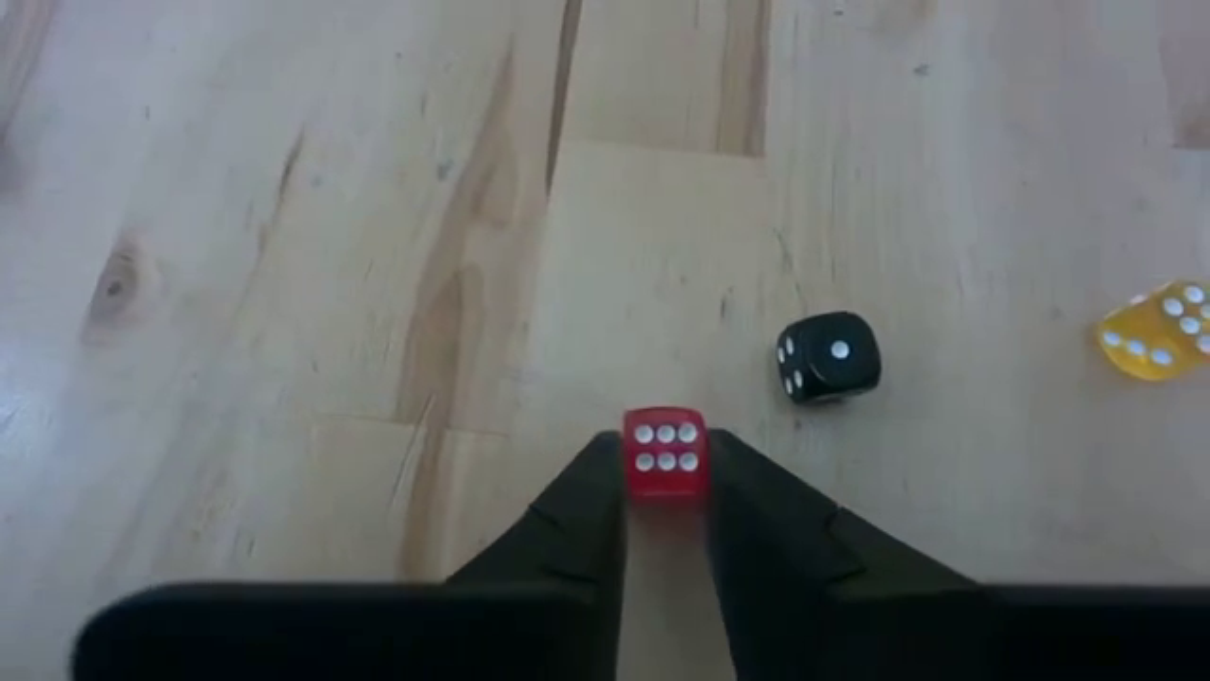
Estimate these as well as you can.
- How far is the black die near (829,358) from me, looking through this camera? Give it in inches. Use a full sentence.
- The estimated depth of the black die near (829,358) from the camera is 4.1 inches.
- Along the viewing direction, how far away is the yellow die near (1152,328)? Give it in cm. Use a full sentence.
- The distance between the lens and the yellow die near (1152,328) is 10.9 centimeters.
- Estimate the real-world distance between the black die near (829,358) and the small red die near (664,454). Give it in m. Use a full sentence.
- A straight line from the black die near (829,358) to the small red die near (664,454) would be 0.032 meters long.
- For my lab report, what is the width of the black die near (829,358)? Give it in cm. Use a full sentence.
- From the image, the width of the black die near (829,358) is estimated at 1.7 centimeters.
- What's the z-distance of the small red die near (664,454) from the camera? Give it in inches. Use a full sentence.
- The range from the camera to the small red die near (664,454) is 4.0 inches.
